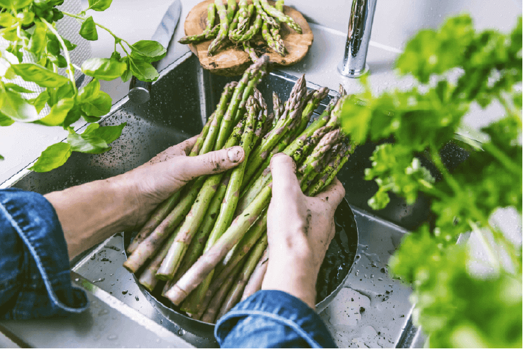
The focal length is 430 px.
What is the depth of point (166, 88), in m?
0.461
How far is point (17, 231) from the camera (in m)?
0.261
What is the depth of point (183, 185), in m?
0.371
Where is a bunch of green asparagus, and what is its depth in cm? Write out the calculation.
Location: (236, 197)
Edge pixels: (168, 298), (319, 88)
Apparent span = √((319 − 168)² + (298 − 88)²) = 259 px
Physical span ≈ 21.5 cm
Distance = focal length × physical span ÷ apparent span = 430 × 21.5 ÷ 259 = 35.7 cm
